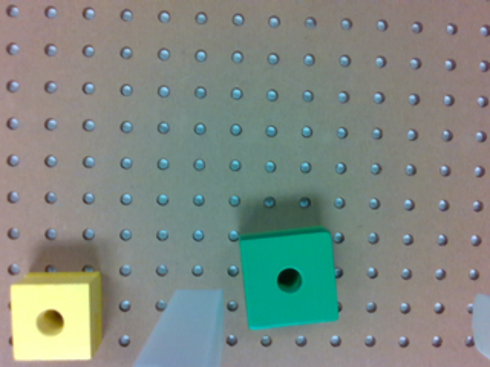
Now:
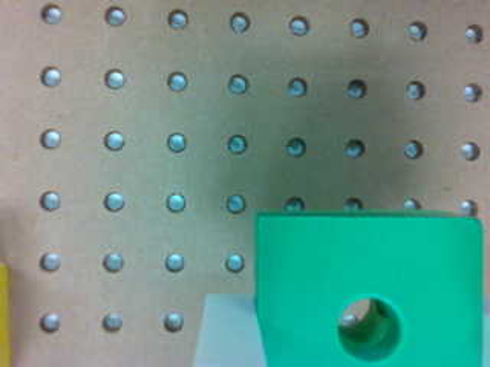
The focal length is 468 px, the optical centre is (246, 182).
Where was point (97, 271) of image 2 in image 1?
[152, 275]
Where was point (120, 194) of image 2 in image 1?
[165, 231]
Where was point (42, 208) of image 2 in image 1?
[120, 239]
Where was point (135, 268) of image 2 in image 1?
[174, 274]
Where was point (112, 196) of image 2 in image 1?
[161, 232]
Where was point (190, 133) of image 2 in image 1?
[207, 195]
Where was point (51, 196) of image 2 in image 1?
[125, 231]
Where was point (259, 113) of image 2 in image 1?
[247, 183]
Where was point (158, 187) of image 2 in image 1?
[188, 226]
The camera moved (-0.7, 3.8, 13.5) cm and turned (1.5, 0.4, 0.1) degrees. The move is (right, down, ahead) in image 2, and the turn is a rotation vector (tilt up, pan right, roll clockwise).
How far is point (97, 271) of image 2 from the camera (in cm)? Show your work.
In image 1: (152, 275)
Lens distortion: small
With the camera's turn undone = (152, 275) rotated by (-1.5, -0.4, -0.1) degrees = (148, 288)
Disparity in x = 148 − 97 = 51 px
Pixels from centre = 148 − 246 = -98 px
Depth = (focal length × move right − pixels from centre × move ahead) ÷ disparity = (468 × (-0.7) − (-98) × 13.5) ÷ 51 = (-327.6 − (-1323)) ÷ 51 = 995.4 ÷ 51 = 19.5 cm
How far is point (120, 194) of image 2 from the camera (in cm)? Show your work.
In image 1: (165, 231)
Lens distortion: small
With the camera's turn undone = (165, 231) rotated by (-1.5, -0.4, -0.1) degrees = (161, 244)
Disparity in y = 244 − 194 = 50 px
Pixels from centre = 244 − 182 = 62 px
Depth = (focal length × move down − pixels from centre × move ahead) ÷ disparity = (468 × 3.8 − 62 × 13.5) ÷ 50 = (1778.4 − 837) ÷ 50 = 941.4 ÷ 50 = 18.8 cm
